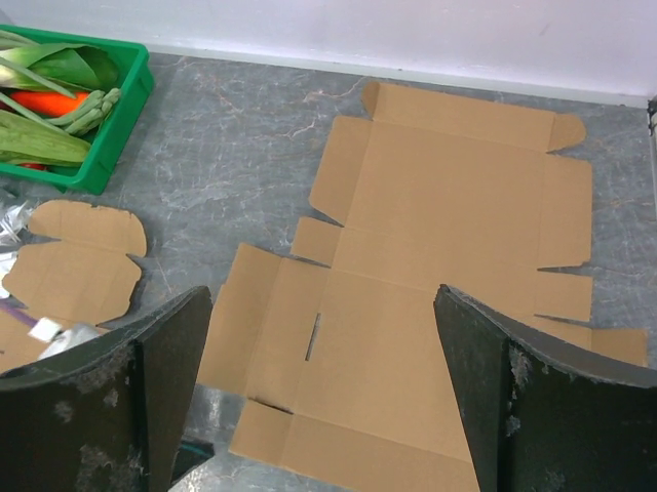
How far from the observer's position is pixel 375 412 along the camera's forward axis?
0.46 meters

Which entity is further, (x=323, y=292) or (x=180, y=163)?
(x=180, y=163)

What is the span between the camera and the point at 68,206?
0.55 meters

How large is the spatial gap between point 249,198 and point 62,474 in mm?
514

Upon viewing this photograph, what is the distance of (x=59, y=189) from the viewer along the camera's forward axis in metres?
0.56

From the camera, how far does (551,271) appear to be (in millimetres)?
508

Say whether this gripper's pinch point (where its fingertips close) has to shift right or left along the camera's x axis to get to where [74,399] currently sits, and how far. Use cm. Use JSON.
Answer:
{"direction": "left", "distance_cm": 4.2}

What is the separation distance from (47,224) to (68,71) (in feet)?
0.73

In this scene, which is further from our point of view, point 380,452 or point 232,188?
point 232,188

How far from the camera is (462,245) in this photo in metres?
0.53

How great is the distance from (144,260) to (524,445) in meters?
0.54

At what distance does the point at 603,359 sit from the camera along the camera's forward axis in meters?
0.08

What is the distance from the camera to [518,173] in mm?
558

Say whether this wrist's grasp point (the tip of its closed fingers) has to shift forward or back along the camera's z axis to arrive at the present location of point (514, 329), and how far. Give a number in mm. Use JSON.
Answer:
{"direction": "back", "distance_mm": 50}

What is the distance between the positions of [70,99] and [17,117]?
0.07m

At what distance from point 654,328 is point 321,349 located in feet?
1.31

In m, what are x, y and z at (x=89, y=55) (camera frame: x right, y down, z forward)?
(-0.348, -0.280, 0.582)

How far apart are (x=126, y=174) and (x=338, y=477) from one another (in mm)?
500

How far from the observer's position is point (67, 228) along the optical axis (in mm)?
560

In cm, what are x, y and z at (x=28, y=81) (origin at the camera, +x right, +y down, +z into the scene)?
(-43.3, -24.0, 57.7)

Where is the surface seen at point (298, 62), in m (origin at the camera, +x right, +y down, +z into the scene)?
(-0.047, -0.302, 0.652)

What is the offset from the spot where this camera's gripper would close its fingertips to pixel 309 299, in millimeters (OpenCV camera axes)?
(-20, 49, 362)

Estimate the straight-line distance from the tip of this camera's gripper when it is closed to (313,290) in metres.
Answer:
0.37

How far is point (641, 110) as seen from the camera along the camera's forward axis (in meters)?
0.58

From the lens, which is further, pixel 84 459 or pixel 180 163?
pixel 180 163

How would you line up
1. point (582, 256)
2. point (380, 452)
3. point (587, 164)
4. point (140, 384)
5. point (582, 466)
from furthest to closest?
1. point (587, 164)
2. point (582, 256)
3. point (380, 452)
4. point (140, 384)
5. point (582, 466)

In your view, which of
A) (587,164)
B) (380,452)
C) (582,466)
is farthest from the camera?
(587,164)
